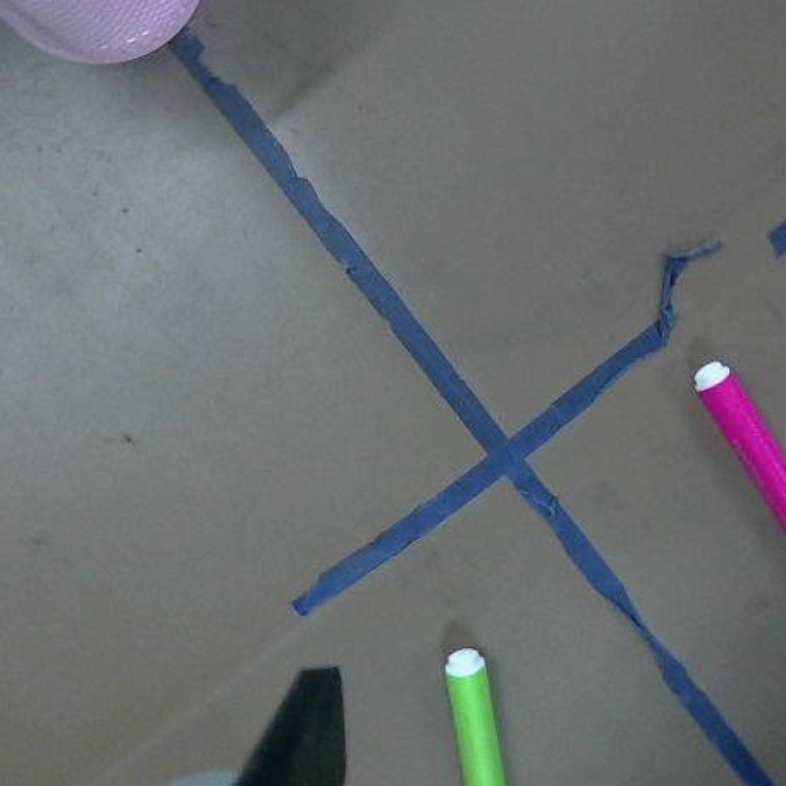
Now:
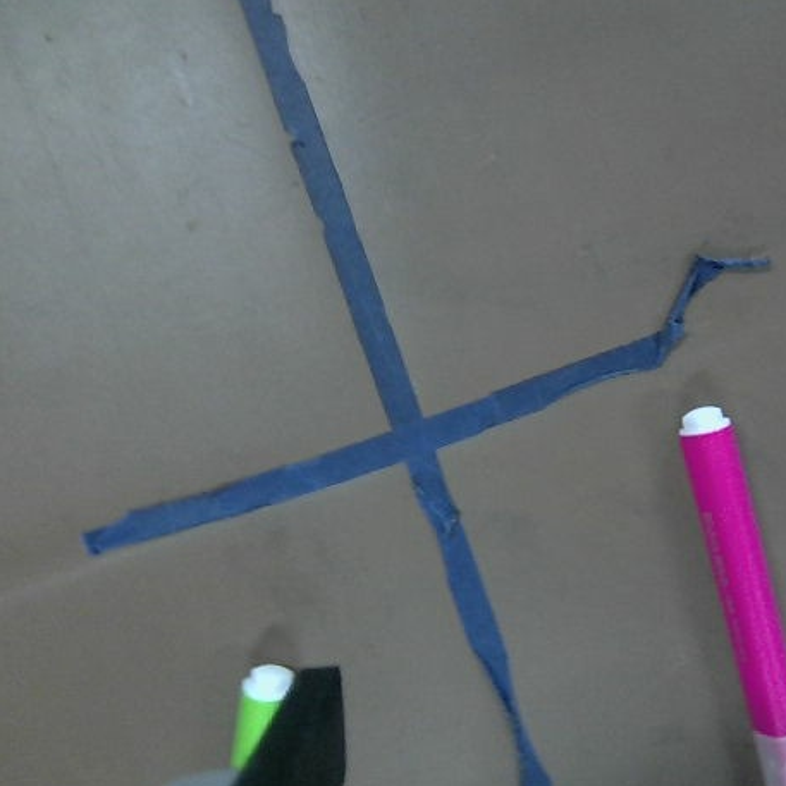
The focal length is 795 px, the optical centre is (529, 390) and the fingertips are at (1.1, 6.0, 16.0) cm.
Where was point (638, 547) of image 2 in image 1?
[693, 480]
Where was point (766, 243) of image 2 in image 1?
[712, 230]
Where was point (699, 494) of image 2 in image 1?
[724, 428]
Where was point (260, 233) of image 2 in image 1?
[345, 343]
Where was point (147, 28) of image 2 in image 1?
[210, 219]
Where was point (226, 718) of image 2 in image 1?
[441, 698]
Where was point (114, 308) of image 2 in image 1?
[257, 433]
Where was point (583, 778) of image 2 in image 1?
[707, 656]
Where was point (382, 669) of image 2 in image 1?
[538, 627]
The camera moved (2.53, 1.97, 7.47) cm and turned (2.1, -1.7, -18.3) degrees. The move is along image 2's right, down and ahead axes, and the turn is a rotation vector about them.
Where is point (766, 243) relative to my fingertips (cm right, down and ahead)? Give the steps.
Same point in image 1: (712, 230)
Lens distortion: small
Corrected for the turn = (712, 230) rotated by (-2.1, 1.7, 18.3) degrees = (772, 328)
Shift in y = 328 - 243 = 85 px
Pixels from centre = 328 - 390 = -62 px
Depth = (focal length · move down - pixels from centre · move ahead) / shift = (795 · 1.97 - (-62) · 7.47) / 85 = (1566.15 - (-463.14)) / 85 = 2029.29 / 85 = 23.9 cm
Right of the camera = (x - centre x) · depth / focal length = (766 - 529) · 23.9 / 795 = 7.1 cm
Down from the camera = (y - centre y) · depth / focal length = (243 - 390) · 23.9 / 795 = -4.4 cm
Offset = (right, down, depth) - fingertips = (7.1, -4.4, 23.9) - (1.1, 6.0, 16.0) = (6.0, -10.4, 7.9) cm
Is that point where the fingertips would close? no
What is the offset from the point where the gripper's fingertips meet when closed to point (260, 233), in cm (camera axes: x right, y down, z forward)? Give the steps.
Same point in image 1: (345, 343)
Lens distortion: small
Corrected for the turn = (345, 343) rotated by (-2.1, 1.7, 18.3) degrees = (389, 321)
Shift in x = 389 - 260 = 129 px
Pixels from centre = 389 - 529 = -140 px
Depth = (focal length · move right - pixels from centre · move ahead) / shift = (795 · 2.53 - (-140) · 7.47) / 129 = (2011.35 - (-1045.8)) / 129 = 3057.15 / 129 = 23.7 cm
Right of the camera = (x - centre x) · depth / focal length = (260 - 529) · 23.7 / 795 = -8.0 cm
Down from the camera = (y - centre y) · depth / focal length = (233 - 390) · 23.7 / 795 = -4.7 cm
Offset = (right, down, depth) - fingertips = (-8.0, -4.7, 23.7) - (1.1, 6.0, 16.0) = (-9.1, -10.7, 7.7) cm
Is that point where the fingertips would close? no
